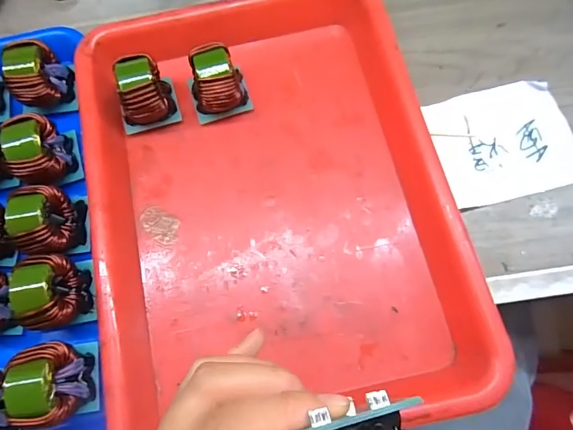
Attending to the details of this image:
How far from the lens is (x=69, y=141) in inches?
12.51

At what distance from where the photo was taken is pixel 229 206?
313mm

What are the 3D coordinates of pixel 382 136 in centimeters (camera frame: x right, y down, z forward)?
(7.6, -6.3, 32.4)

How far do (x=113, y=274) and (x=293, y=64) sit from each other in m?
0.229

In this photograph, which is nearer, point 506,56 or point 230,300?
point 230,300

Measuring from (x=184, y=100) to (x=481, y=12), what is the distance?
28.3cm

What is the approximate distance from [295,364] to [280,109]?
0.202 m

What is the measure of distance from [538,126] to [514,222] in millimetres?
88

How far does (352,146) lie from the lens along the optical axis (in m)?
0.324

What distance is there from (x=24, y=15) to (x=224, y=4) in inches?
8.49

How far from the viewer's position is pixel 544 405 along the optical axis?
2.610 feet

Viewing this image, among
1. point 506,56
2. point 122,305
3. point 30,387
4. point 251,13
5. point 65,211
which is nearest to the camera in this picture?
point 30,387

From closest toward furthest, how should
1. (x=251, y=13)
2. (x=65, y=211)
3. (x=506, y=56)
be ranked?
(x=65, y=211) < (x=251, y=13) < (x=506, y=56)

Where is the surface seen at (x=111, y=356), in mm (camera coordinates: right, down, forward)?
(-112, 90, 247)

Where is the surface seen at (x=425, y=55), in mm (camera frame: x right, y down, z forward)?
(122, -140, 357)

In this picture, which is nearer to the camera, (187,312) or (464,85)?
(187,312)

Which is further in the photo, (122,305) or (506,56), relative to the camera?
(506,56)

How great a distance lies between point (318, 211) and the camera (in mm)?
311

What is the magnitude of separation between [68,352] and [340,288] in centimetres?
19.0

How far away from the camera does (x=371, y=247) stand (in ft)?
0.987

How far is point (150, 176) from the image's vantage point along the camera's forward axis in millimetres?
322

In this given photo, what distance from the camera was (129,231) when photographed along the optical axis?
0.298 m

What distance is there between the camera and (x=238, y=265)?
298mm
